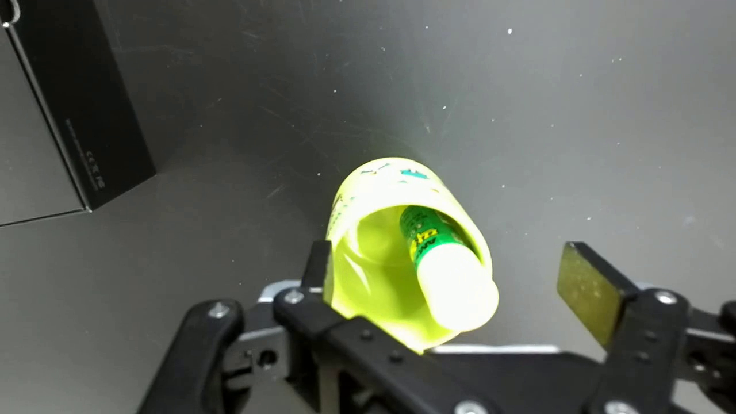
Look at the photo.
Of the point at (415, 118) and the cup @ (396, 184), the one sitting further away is the point at (415, 118).
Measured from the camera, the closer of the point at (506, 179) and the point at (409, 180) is the point at (409, 180).
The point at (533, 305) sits 0.330m from the camera.
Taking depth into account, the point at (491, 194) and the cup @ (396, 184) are 0.104m apart.
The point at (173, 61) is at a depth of 0.265m.
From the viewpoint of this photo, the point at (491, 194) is 0.299m away.
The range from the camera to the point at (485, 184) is 0.296m.
